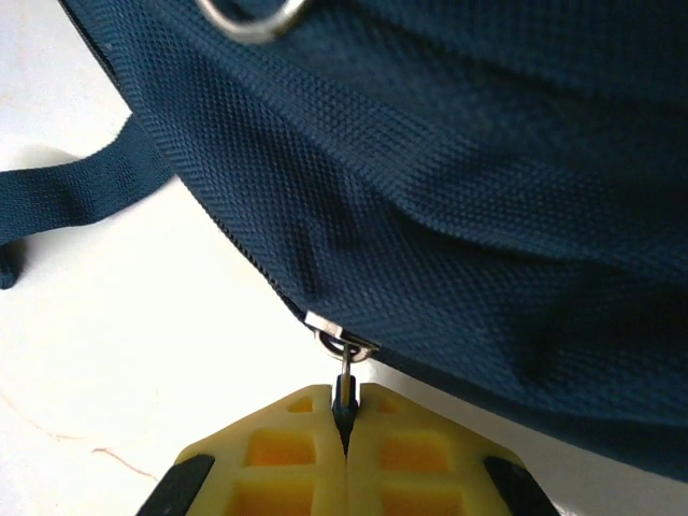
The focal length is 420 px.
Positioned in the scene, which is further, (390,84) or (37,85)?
(37,85)

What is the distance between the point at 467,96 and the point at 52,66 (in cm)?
16.0

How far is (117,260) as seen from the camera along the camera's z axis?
0.144 m

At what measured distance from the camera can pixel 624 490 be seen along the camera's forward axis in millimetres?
90

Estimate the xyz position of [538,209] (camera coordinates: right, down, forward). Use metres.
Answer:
(0.034, -0.009, 0.074)

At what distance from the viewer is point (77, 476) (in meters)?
0.156

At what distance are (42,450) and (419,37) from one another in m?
0.196

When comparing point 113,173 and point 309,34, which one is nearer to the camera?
point 309,34

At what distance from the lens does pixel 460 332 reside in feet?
0.237

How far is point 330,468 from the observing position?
0.198 feet

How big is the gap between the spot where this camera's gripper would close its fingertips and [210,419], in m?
0.059

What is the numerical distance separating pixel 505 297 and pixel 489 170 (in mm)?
22

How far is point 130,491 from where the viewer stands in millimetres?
146

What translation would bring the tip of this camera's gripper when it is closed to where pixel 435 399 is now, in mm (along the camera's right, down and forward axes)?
(22, 2, 11)

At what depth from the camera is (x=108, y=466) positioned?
15.0 centimetres

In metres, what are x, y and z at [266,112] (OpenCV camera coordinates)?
(-0.016, -0.030, 0.086)

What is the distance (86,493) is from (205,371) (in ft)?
0.252

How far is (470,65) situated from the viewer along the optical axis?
0.224 feet

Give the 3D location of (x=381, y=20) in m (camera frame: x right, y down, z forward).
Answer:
(0.006, -0.039, 0.069)

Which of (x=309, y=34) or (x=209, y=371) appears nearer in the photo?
(x=309, y=34)

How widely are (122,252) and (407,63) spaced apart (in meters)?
0.118

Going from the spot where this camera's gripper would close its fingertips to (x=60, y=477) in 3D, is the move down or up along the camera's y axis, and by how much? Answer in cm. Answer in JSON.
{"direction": "down", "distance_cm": 5.0}

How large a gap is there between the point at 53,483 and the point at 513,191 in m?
0.194

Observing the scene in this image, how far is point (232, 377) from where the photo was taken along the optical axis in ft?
0.419

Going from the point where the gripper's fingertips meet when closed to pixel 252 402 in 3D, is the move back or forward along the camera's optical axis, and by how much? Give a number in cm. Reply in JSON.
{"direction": "forward", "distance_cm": 3.1}
